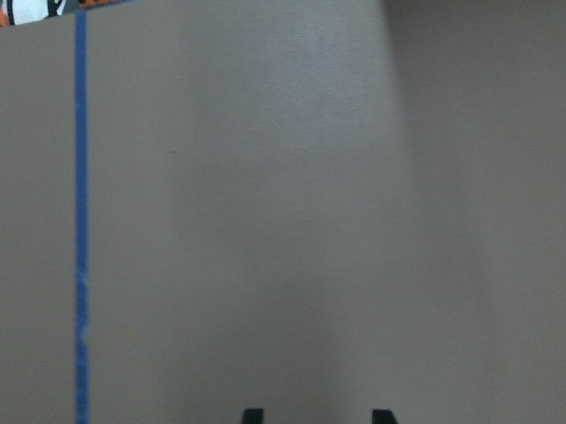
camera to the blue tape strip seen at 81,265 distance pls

12.1 inches

